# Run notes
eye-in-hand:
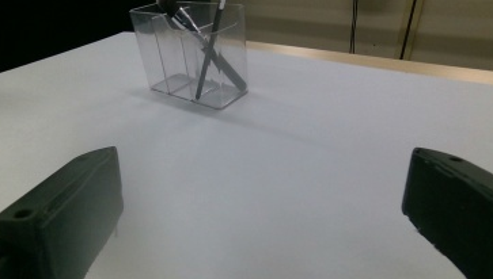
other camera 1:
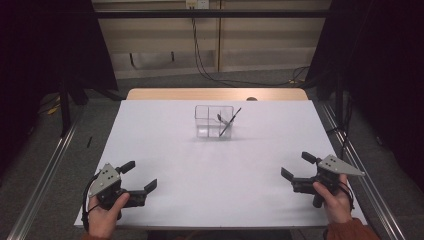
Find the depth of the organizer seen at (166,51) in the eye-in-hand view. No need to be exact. 0.33 m
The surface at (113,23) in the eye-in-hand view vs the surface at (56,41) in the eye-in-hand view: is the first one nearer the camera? No
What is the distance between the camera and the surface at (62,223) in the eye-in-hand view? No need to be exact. 0.06 m
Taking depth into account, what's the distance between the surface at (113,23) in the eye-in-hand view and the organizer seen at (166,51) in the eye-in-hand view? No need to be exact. 0.83 m
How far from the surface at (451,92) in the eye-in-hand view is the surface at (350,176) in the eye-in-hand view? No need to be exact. 0.19 m
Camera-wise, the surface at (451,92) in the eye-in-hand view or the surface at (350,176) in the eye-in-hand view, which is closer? The surface at (350,176) in the eye-in-hand view
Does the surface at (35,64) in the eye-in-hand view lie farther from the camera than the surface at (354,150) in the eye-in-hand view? Yes
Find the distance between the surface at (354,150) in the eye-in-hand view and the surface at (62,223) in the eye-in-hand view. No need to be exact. 0.23 m
